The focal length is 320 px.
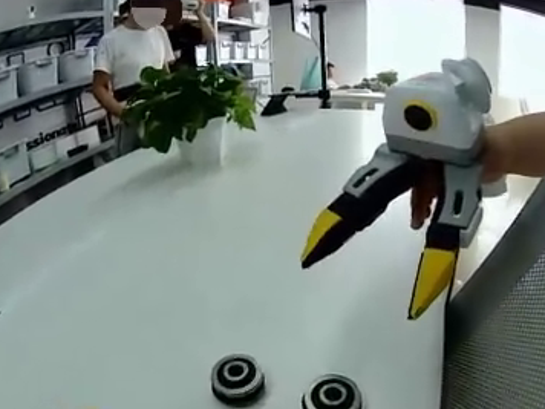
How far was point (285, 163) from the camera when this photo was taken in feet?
2.669

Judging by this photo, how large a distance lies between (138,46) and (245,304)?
1.640 meters

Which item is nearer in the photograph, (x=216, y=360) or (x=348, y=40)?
(x=216, y=360)

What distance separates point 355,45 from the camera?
498.5 centimetres

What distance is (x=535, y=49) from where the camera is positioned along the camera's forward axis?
11.568 feet

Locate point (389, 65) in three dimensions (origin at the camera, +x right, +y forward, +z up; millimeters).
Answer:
(1802, 4838, 2418)

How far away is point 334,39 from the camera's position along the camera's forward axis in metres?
5.132

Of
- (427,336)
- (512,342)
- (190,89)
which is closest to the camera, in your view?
(512,342)

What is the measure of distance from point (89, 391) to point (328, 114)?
1.576 m

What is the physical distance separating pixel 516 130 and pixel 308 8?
6.773ft

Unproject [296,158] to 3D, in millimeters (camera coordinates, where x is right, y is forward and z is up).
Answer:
(59, 839, 120)

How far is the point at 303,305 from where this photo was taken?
31.8 centimetres

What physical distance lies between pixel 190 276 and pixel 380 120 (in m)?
1.267

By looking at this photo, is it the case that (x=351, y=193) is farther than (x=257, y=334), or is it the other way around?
(x=257, y=334)

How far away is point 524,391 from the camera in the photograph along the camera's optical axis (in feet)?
0.474

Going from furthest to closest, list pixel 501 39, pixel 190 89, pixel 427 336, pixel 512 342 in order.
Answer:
pixel 501 39 > pixel 190 89 > pixel 427 336 > pixel 512 342

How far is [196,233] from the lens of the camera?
1.653 feet

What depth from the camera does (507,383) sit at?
0.539ft

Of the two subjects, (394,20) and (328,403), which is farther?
(394,20)

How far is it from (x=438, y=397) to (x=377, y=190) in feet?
0.568

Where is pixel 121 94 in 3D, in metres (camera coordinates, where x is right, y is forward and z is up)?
(-0.779, 1.477, 0.593)

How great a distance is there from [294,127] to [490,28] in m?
5.049

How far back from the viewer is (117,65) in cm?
143.2
